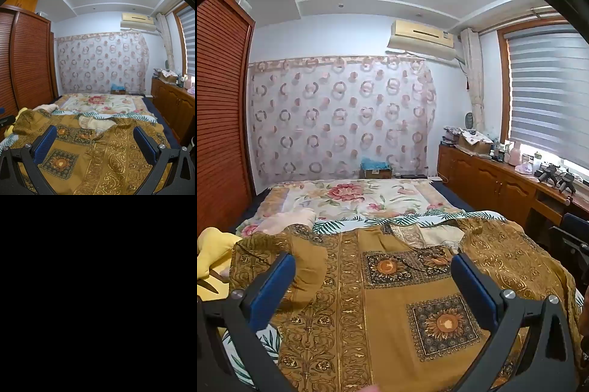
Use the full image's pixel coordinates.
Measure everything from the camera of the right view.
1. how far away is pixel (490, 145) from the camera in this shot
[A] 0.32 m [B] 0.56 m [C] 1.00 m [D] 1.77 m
D
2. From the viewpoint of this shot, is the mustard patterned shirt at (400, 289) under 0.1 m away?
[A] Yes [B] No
B
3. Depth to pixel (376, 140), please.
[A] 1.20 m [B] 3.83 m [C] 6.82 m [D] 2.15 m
D
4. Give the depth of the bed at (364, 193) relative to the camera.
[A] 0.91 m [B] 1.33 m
B
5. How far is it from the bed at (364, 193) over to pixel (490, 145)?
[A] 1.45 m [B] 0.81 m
A
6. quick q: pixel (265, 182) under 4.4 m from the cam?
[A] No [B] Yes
B
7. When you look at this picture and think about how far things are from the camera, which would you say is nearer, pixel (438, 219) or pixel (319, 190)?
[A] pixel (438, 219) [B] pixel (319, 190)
A
